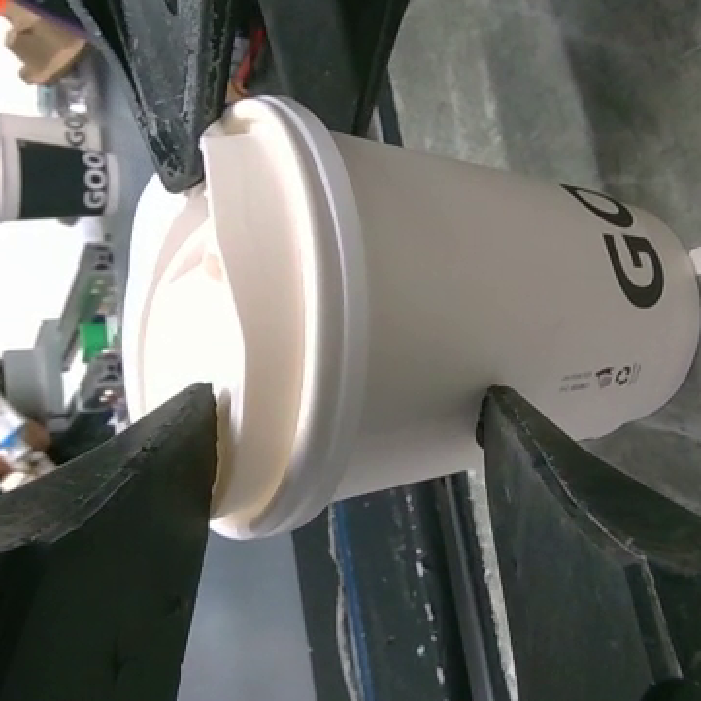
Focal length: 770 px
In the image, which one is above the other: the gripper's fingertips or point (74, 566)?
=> The gripper's fingertips.
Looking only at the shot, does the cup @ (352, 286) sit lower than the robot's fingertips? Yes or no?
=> No.
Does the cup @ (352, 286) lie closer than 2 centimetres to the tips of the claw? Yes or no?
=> No.
